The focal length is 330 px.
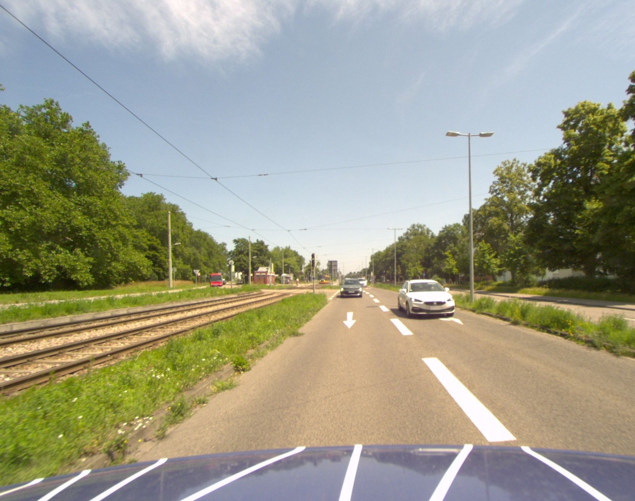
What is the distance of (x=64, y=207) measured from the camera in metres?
36.7

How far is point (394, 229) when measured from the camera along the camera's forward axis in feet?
152

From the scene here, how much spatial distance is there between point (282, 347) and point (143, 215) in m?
83.2

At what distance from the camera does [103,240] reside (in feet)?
136

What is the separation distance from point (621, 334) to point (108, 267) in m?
49.5

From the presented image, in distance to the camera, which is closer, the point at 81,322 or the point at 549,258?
the point at 81,322

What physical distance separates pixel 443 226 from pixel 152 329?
68.0 metres

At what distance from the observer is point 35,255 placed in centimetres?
3335

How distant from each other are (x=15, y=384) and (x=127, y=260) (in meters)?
48.3

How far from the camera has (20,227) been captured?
31.6 metres

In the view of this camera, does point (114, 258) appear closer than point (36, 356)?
No

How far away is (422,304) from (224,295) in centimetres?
1947

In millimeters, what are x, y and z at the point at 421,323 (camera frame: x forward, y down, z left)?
(11496, 2713, -3929)

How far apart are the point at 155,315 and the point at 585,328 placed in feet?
53.9

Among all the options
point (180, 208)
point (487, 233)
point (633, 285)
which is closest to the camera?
point (633, 285)

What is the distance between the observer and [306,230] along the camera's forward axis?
29.2 metres

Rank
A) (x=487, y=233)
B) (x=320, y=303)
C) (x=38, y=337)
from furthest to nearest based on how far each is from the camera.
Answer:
(x=487, y=233), (x=320, y=303), (x=38, y=337)

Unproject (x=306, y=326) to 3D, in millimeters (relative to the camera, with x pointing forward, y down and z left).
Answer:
(11732, 2804, 297)

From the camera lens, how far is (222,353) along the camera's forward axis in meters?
5.94

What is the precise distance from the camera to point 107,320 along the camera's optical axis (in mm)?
13128

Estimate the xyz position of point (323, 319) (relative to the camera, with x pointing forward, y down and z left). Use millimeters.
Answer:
(13626, 2960, -374)

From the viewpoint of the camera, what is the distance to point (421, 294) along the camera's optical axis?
13.3 meters

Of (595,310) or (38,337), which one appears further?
(595,310)
